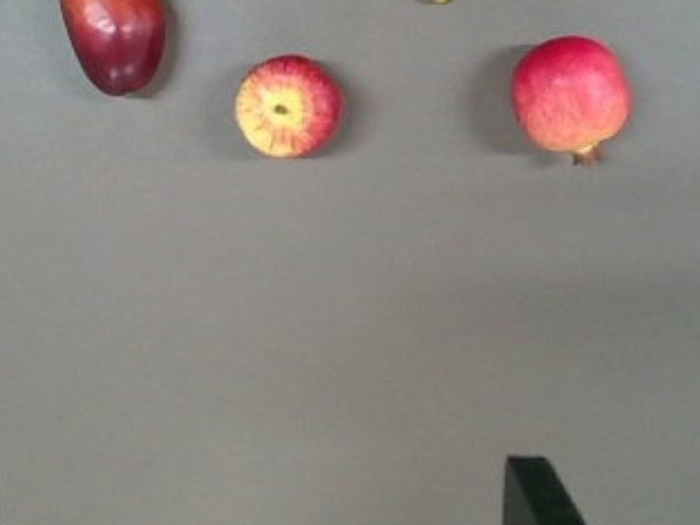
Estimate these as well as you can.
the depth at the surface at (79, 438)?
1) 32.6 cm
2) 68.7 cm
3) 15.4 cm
2) 68.7 cm
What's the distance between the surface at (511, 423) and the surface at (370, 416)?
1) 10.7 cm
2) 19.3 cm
1) 10.7 cm
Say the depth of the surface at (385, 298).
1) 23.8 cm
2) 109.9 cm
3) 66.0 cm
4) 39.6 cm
3) 66.0 cm
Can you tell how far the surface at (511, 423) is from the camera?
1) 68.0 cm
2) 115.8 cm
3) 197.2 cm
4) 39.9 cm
1) 68.0 cm
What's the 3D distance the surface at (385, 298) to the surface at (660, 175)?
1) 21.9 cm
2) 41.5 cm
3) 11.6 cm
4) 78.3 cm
1) 21.9 cm
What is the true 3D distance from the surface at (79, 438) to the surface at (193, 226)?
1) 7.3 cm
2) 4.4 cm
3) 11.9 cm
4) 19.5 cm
4) 19.5 cm
